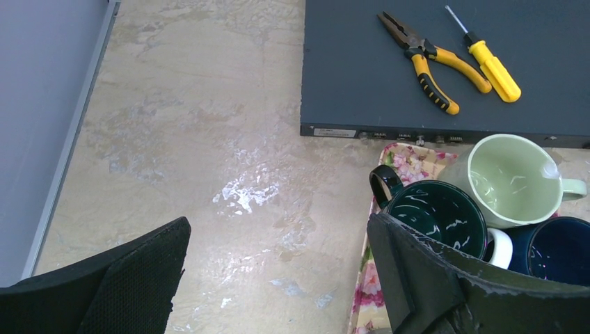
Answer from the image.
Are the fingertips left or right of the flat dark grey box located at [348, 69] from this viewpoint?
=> left
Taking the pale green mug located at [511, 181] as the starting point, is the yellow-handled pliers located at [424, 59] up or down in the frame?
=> up
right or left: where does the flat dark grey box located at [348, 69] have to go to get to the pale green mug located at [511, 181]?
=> right
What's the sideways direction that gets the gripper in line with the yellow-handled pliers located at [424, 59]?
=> right
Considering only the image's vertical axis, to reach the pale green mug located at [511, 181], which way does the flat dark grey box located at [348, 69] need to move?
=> down
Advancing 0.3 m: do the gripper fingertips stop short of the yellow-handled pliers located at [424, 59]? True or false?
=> false
